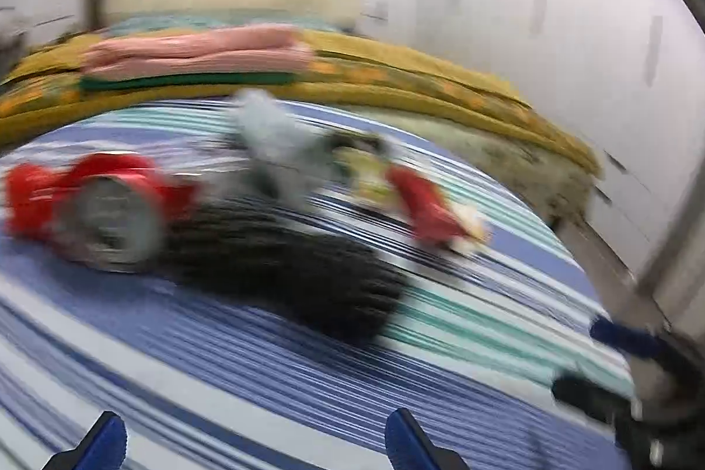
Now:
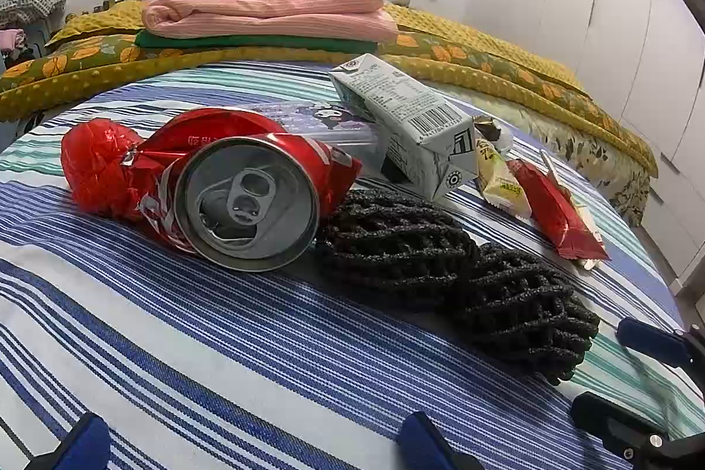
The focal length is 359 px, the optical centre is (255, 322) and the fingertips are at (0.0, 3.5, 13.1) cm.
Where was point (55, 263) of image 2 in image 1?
out of view
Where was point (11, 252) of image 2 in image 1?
out of view
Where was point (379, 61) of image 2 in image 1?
[260, 95]
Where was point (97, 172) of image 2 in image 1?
[28, 204]
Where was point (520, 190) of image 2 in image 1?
[392, 191]
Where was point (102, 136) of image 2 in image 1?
[32, 176]
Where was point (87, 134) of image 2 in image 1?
[22, 174]
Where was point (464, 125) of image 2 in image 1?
[311, 144]
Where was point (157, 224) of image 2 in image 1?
[68, 240]
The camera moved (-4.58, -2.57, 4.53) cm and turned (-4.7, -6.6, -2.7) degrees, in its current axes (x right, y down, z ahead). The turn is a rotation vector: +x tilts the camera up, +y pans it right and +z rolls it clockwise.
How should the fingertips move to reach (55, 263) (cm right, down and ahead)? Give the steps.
Match in image 1: out of view, so can't triangulate
Depth ≈ 16.0 cm
Right of the camera ≈ -10.2 cm
Down from the camera ≈ -3.0 cm
Offset = (right, down, depth) - fingertips = (-10.2, -3.0, 16.0) - (0.0, 3.5, 13.1) = (-10.2, -6.5, 2.9) cm
Between the fingers? no
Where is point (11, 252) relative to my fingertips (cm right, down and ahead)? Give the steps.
Match in image 1: out of view, so can't triangulate
Depth ≈ 16.7 cm
Right of the camera ≈ -13.9 cm
Down from the camera ≈ -4.0 cm
Offset = (right, down, depth) - fingertips = (-13.9, -4.0, 16.7) - (0.0, 3.5, 13.1) = (-13.9, -7.5, 3.6) cm
Between the fingers? no
